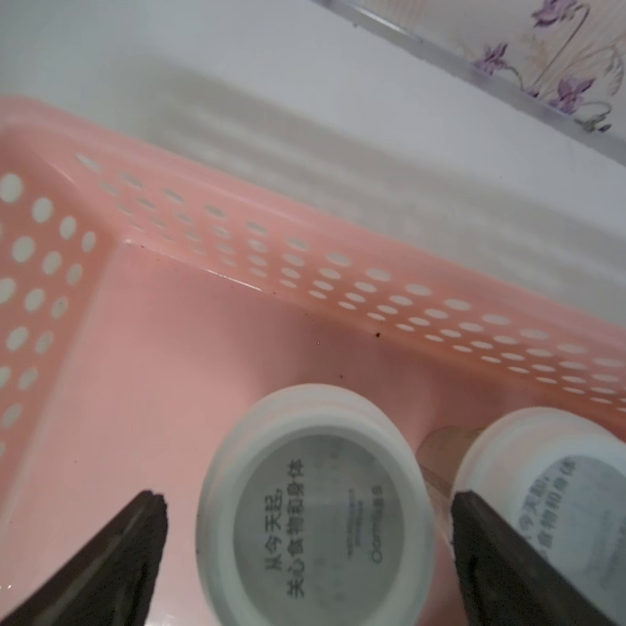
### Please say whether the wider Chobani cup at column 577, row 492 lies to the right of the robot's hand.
yep

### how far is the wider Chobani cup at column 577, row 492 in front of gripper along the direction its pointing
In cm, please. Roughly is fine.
1

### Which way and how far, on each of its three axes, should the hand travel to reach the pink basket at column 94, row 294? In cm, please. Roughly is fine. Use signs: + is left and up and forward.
(+10, +2, +10)

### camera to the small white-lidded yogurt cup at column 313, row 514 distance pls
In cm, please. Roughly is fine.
10

